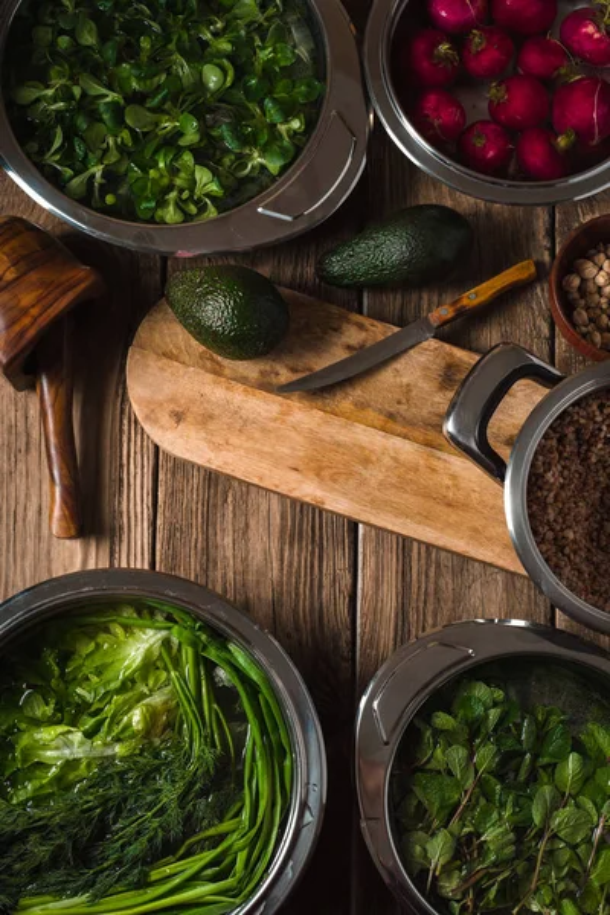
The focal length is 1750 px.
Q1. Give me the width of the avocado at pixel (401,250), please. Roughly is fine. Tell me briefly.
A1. Around 2 inches, I'd say.

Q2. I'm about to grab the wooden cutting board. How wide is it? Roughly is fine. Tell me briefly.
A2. Maybe 5 inches.

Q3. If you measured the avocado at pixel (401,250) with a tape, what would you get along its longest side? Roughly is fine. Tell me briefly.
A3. Roughly 4 inches.

